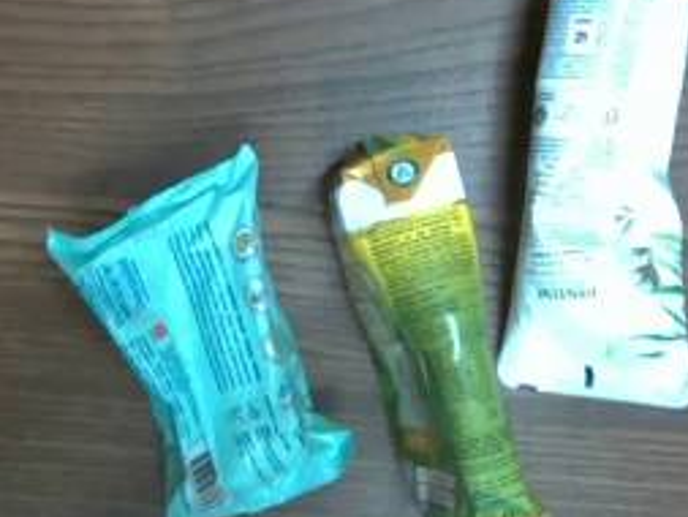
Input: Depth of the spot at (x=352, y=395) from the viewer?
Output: 349 millimeters
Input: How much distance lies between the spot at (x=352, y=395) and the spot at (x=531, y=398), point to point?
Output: 70 millimeters
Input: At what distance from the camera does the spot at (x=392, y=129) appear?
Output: 347 millimeters
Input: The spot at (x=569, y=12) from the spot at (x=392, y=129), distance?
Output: 78 millimeters
